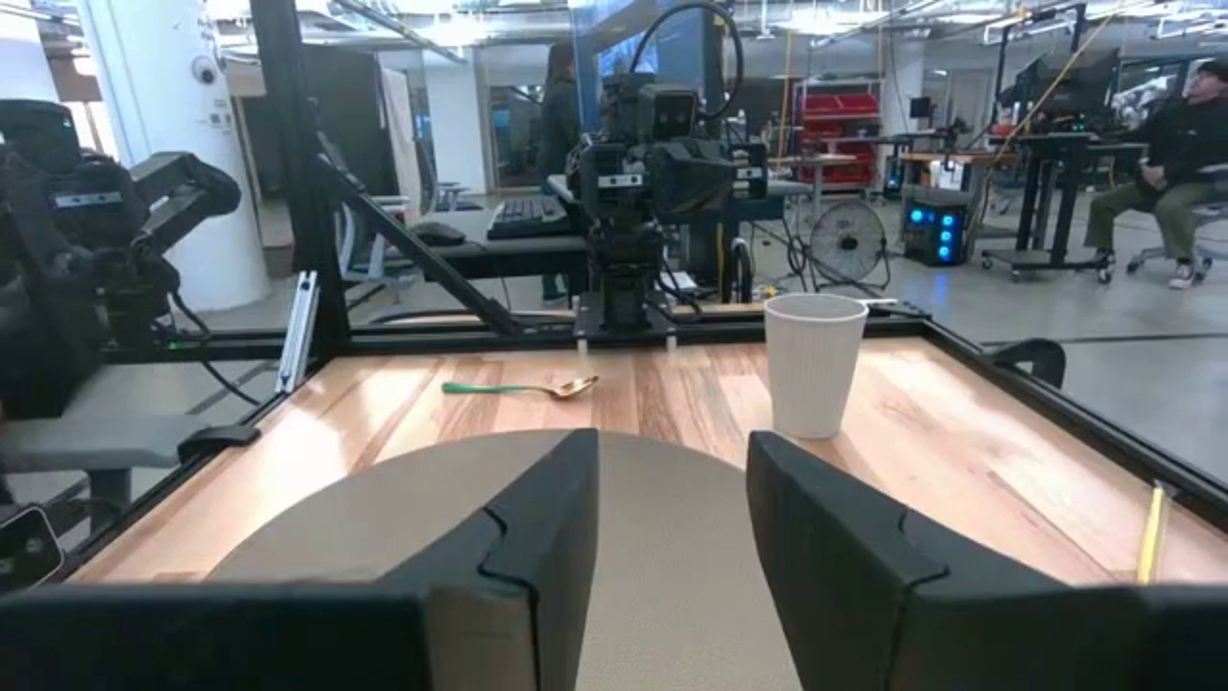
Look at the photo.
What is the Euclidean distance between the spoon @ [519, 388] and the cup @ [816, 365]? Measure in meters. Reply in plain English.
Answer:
Measured in 3D, the distance from the spoon to the cup is 0.303 m.
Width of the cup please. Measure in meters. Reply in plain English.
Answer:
The cup measures 0.067 m across.
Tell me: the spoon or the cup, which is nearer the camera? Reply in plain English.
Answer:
The spoon and the cup differ in depth, and the closer of them is the cup.
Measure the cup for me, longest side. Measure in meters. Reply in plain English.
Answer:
The overall length of the cup works out to 0.122 m.
